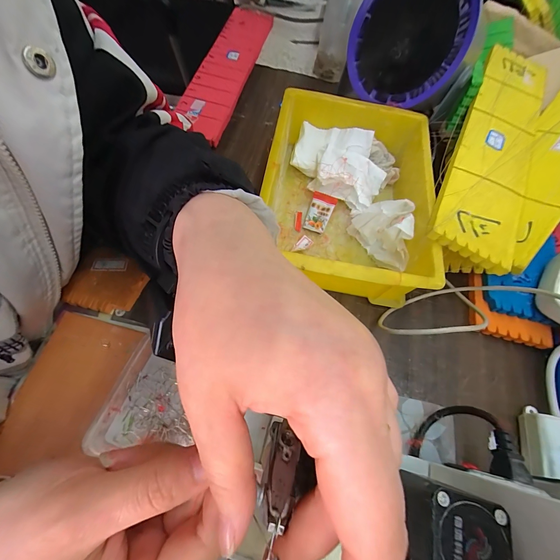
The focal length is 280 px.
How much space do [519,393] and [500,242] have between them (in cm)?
15.6

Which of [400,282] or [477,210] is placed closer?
[400,282]

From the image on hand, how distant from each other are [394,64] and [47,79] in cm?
41.4

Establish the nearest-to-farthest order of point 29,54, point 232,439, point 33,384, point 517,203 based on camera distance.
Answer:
point 232,439 < point 29,54 < point 33,384 < point 517,203

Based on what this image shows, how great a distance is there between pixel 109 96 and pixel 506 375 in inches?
17.28

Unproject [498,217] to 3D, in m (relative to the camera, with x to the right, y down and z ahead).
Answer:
(0.217, -0.062, 0.274)

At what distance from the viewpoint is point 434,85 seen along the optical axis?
337 millimetres

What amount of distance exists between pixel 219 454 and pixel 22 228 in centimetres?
20.1

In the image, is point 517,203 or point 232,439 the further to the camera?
point 517,203

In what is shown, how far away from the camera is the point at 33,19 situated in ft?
0.454

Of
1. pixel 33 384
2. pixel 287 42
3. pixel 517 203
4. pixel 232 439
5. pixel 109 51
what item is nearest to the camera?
pixel 232 439

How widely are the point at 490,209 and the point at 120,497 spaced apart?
354mm

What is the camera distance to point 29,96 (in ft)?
0.471

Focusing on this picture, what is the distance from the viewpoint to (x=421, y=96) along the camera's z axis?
0.342m

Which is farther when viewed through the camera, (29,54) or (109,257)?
(109,257)

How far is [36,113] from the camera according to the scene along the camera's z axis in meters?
0.148

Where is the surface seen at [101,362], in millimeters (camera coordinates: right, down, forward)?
(-167, 77, 258)

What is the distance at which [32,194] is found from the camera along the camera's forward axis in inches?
6.99

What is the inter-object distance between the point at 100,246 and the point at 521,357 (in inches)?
18.12

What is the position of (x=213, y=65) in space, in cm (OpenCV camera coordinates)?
(-10.8, -34.8, 44.9)

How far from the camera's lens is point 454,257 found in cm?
32.4

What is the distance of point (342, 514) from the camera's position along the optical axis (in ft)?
0.243

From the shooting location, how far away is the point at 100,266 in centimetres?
28.9
